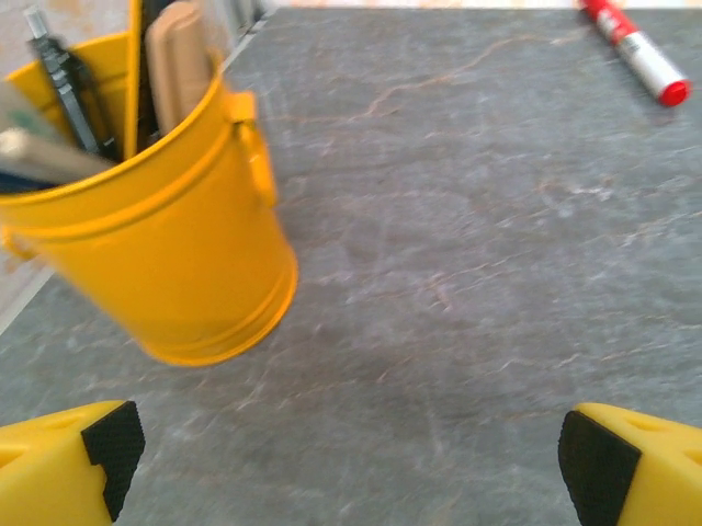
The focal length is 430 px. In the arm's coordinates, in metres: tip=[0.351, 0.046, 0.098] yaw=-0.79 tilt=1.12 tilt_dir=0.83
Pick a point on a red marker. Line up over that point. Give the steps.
Red marker: pixel (636, 49)
Going straight down, the gripper lands at: (376, 498)
Error right in the picture ≈ 0.189 m
Error up in the picture ≈ 0.266 m
Picture right, in the arm's axes = (cos(yaw), sin(yaw)) = (cos(-0.79), sin(-0.79)) = (0.704, -0.710)
Picture up, in the arm's axes = (-sin(yaw), cos(yaw)) = (0.710, 0.704)
Move = error right · picture right + error up · picture up = 0.189 · (0.704, -0.710) + 0.266 · (0.710, 0.704) = (0.322, 0.053) m
Goal = tip + move = (0.351, 0.046) + (0.322, 0.053) = (0.673, 0.099) m
Length of the move = √(0.322² + 0.053²) = 0.326 m
Lined up before moving (within 0.02 m)? 0.326 ≥ 0.02, so no
